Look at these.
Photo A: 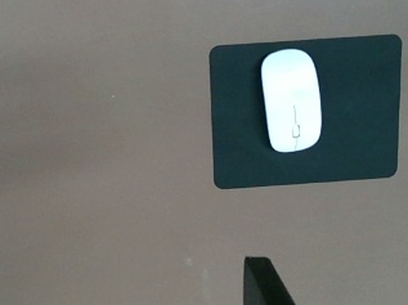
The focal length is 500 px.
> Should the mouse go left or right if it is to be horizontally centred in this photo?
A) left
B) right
A
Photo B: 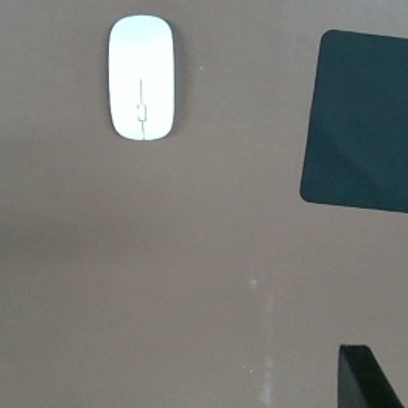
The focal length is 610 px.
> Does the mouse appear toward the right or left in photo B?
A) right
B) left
B
